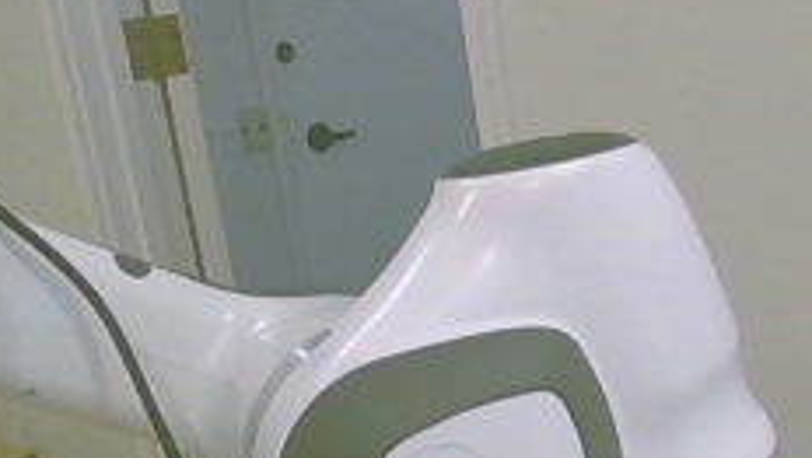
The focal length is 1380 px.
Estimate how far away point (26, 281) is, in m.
0.47
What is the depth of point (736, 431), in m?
0.47
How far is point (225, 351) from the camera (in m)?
0.51
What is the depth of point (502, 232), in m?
0.44
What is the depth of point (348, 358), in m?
0.42
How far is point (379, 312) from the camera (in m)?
0.43
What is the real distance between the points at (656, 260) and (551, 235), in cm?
3.6
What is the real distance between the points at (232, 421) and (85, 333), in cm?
5.9
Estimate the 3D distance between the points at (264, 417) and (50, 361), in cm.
9.2
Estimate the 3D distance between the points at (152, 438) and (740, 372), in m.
0.22
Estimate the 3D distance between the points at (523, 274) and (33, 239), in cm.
17.4
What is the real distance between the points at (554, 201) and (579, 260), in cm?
2.0
